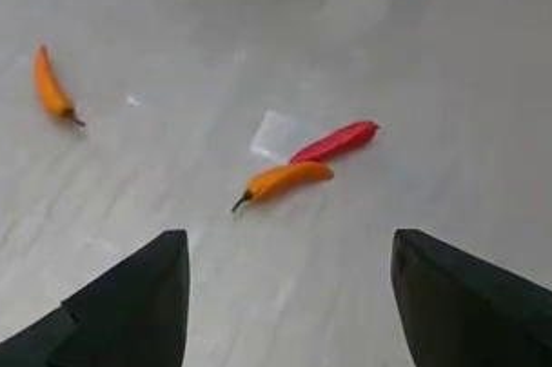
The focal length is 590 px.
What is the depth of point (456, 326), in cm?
8.2
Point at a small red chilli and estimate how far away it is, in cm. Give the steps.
Location: (351, 137)
Edge pixels: (293, 163), (378, 125)
Apparent size = sqrt((378 - 293)^2 + (163 - 125)^2) = 93 px
True size: about 5.6 cm
Depth = focal length * true size / apparent size = 590 * 5.6 / 93 = 35.5 cm
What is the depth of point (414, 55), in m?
0.39
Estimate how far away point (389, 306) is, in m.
0.31
